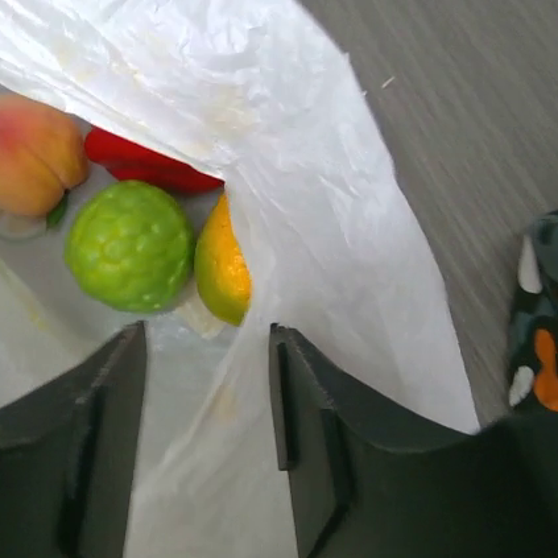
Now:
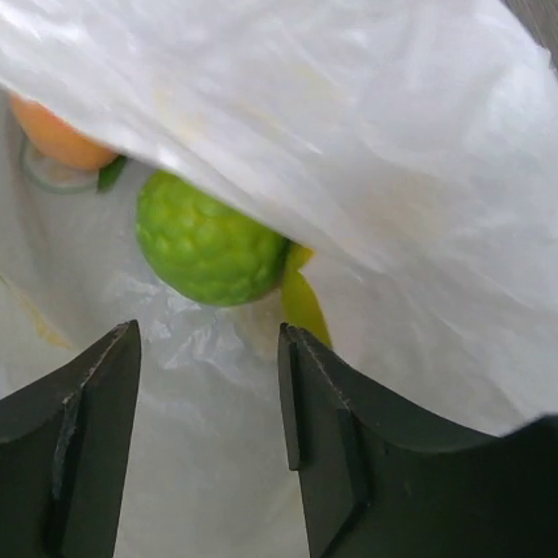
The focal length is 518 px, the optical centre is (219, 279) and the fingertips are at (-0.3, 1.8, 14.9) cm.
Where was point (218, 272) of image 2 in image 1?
[146, 274]
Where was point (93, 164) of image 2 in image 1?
[40, 209]
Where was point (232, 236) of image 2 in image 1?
[157, 243]
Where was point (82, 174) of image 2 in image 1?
[33, 222]
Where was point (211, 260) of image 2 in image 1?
[139, 269]
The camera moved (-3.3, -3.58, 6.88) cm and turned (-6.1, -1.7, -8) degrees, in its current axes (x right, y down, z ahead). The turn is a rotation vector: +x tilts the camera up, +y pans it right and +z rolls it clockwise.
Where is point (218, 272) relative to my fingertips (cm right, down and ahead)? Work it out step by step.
In image 1: (146, 274)
Lens distortion: small
With the camera's turn undone = (146, 274) rotated by (6.1, 1.7, 8) degrees = (166, 210)
Parallax in y = 210 − 272 = -62 px
Pixels from centre = 210 − 279 = -69 px
Depth = (focal length × move down − pixels from centre × move ahead) / parallax = (518 × (-3.58) − (-69) × 6.88) / (-62) = (-1854.44 − (-474.72)) / (-62) = -1379.72 / (-62) = 22.3 cm
Right of the camera = (x − centre x) × depth / focal length = (218 − 219) × 22.3 / 518 = 0.0 cm
Down from the camera = (y − centre y) × depth / focal length = (272 − 279) × 22.3 / 518 = -0.3 cm
From the fingertips = (right, down, depth) − fingertips = (0.0, -0.3, 22.3) − (-0.3, 1.8, 14.9) = (0.3, -2.1, 7.4) cm
Between the fingers? no
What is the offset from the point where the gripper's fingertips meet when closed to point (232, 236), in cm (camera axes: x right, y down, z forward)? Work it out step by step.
In image 1: (157, 243)
Lens distortion: small
With the camera's turn undone = (157, 243) rotated by (6.1, 1.7, 8) degrees = (181, 180)
Parallax in y = 180 − 236 = -56 px
Pixels from centre = 180 − 279 = -99 px
Depth = (focal length × move down − pixels from centre × move ahead) / parallax = (518 × (-3.58) − (-99) × 6.88) / (-56) = (-1854.44 − (-681.12)) / (-56) = -1173.32 / (-56) = 21.0 cm
Right of the camera = (x − centre x) × depth / focal length = (232 − 219) × 21.0 / 518 = 0.5 cm
Down from the camera = (y − centre y) × depth / focal length = (236 − 279) × 21.0 / 518 = -1.7 cm
From the fingertips = (right, down, depth) − fingertips = (0.5, -1.7, 21.0) − (-0.3, 1.8, 14.9) = (0.8, -3.5, 6.1) cm
Between the fingers? no
